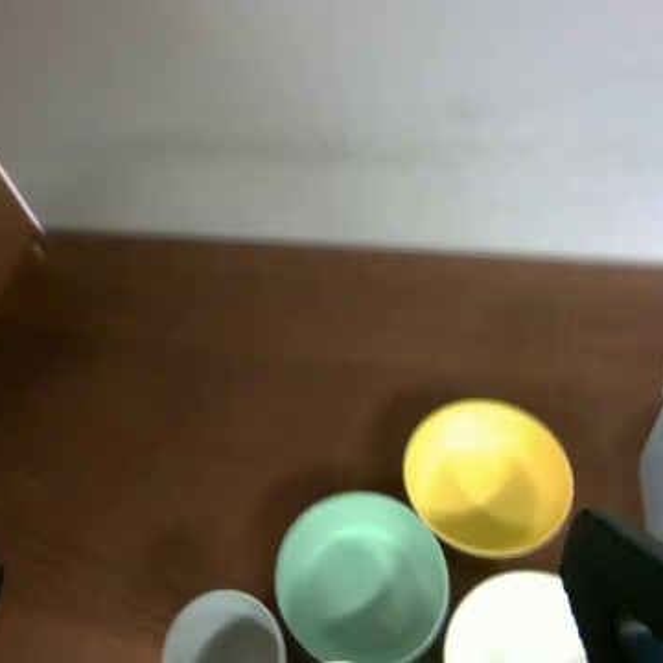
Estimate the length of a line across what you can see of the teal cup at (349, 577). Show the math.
Actual size ≈ 12.0 cm
Endpoints: (275, 577), (446, 577)
Size in pixels = 446 − 275 = 171 px
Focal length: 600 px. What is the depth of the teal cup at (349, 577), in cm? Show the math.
Distance = focal length × actual size / size in pixels = 600 × 12.0 / 171 = 42.1 cm
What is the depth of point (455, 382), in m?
0.54
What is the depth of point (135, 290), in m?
0.68
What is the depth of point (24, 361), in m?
0.64
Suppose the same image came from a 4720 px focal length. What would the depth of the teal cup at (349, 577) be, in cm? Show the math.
Distance = focal length × actual size / size in pixels = 4720 × 12.0 / 171 = 331.2 cm
